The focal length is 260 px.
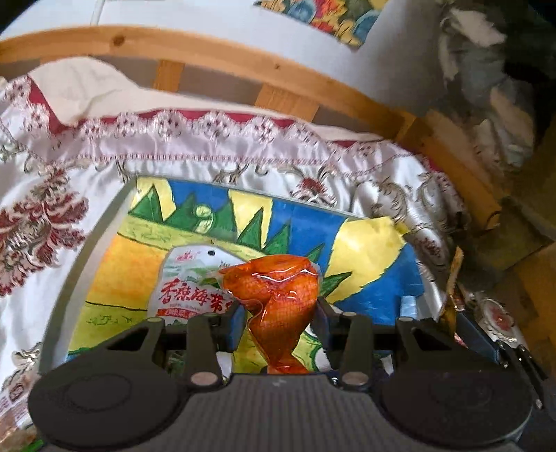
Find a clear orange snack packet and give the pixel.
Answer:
(278, 296)

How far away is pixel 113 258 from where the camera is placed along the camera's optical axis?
223 millimetres

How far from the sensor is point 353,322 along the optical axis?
94 mm

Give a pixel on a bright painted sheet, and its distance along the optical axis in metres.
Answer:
(195,236), 0.273 metres

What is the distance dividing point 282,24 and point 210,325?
20.54 inches

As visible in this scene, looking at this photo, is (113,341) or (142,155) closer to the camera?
(113,341)

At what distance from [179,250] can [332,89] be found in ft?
1.33

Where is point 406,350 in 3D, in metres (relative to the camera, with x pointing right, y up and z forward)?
(0.040, -0.034, 0.070)

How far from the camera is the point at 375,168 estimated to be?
41.5 cm

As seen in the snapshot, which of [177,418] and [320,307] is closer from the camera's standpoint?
[177,418]

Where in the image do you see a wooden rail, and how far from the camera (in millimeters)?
(246,61), 362 millimeters

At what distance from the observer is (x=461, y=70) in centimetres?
31.5

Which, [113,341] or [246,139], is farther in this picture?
[246,139]

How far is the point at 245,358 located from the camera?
7.88 inches

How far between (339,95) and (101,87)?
0.43 meters

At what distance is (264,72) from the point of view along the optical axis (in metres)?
0.38

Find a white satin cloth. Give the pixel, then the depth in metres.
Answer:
(208, 163), 0.352 metres

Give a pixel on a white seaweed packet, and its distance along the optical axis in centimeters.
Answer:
[187, 282], 21.3 centimeters

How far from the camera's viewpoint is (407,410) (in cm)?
4.3

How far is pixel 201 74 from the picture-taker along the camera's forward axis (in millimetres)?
360

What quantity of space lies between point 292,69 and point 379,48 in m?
0.23

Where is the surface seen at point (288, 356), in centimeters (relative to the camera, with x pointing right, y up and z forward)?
(0.4, -6.4, 13.4)
